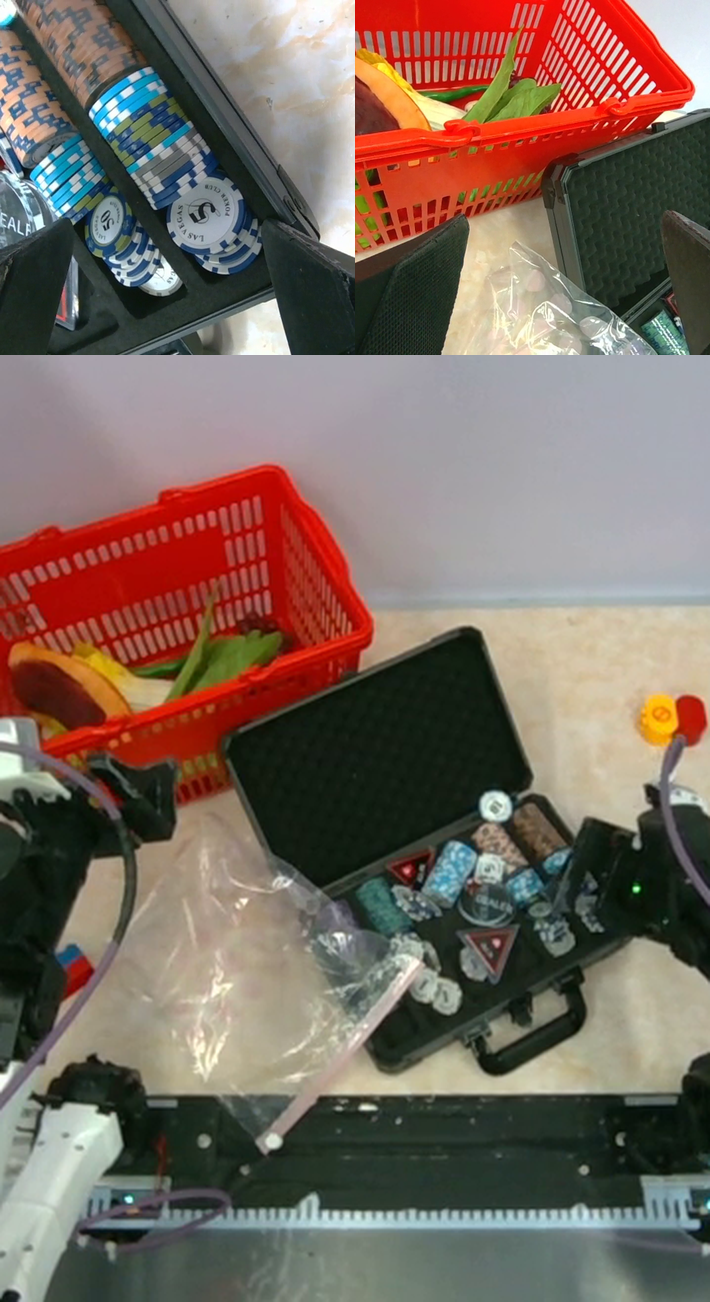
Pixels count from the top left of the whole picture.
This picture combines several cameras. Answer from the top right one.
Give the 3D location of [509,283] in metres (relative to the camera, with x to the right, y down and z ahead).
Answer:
(-0.028, 0.134, 0.408)

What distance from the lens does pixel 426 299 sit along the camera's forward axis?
0.11 m

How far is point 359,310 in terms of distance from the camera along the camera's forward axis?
2.88 inches

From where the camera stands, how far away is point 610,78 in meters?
0.46

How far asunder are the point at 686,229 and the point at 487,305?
340 mm

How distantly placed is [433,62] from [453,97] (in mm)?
61

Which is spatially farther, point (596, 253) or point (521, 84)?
point (521, 84)

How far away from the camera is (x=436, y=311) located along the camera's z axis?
11.4cm

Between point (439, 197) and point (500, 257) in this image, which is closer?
point (439, 197)

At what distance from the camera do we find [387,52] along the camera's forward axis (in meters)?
0.48

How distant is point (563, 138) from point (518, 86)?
159 mm

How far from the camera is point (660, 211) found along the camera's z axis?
428 mm

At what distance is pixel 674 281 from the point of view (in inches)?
4.82

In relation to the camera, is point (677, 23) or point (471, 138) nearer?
point (471, 138)

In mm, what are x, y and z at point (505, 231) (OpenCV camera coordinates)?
(-37, 77, 465)

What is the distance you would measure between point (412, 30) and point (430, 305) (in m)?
0.46

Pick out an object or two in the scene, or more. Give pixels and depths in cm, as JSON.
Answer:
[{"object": "basket", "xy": [503, 167], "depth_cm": 33.9}]

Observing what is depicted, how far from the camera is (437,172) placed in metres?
0.29
